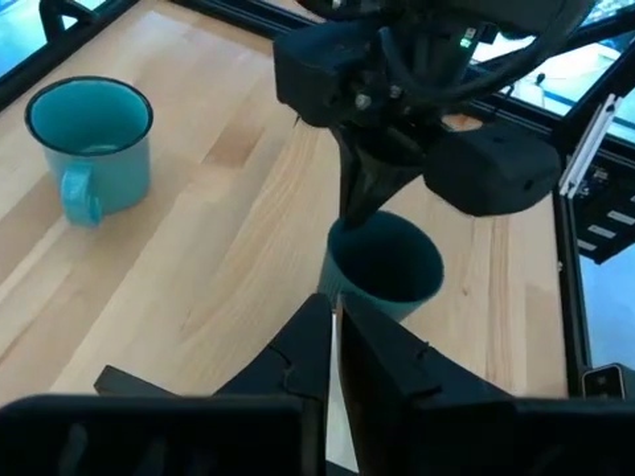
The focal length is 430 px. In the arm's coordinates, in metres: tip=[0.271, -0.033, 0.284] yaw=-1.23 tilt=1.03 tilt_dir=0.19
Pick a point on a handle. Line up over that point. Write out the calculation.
Handle: at (82, 205)
Going straight down, the gripper lands: below the picture
Offset right in the picture ~ -0.144 m
Offset up in the picture ~ 0.212 m
Picture right, in the arm's axes = (cos(yaw), sin(yaw)) = (cos(-1.23), sin(-1.23)) = (0.334, -0.942)
Picture up, in the arm's axes = (-sin(yaw), cos(yaw)) = (0.942, 0.334)
Move = offset right * picture right + offset up * picture up = -0.144 * (0.334, -0.942) + 0.212 * (0.942, 0.334) = (0.152, 0.206) m
Target = tip + move = (0.271, -0.033) + (0.152, 0.206) = (0.423, 0.173) m
Distance to move = sqrt(0.152**2 + 0.206**2) = 0.256 m
Lined up already (within 0.02 m)? 0.256 >= 0.02, so no
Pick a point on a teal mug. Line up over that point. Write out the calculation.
Teal mug: at (87, 114)
Going straight down, the gripper lands: below the picture
Offset right in the picture ~ -0.173 m
Offset up in the picture ~ 0.336 m
Picture right, in the arm's axes = (cos(yaw), sin(yaw)) = (cos(-1.23), sin(-1.23)) = (0.334, -0.942)
Picture up, in the arm's axes = (-sin(yaw), cos(yaw)) = (0.942, 0.334)
Move = offset right * picture right + offset up * picture up = -0.173 * (0.334, -0.942) + 0.336 * (0.942, 0.334) = (0.259, 0.275) m
Target = tip + move = (0.271, -0.033) + (0.259, 0.275) = (0.530, 0.242) m
Distance to move = sqrt(0.259**2 + 0.275**2) = 0.378 m
Lined up already (within 0.02 m)? 0.378 >= 0.02, so no
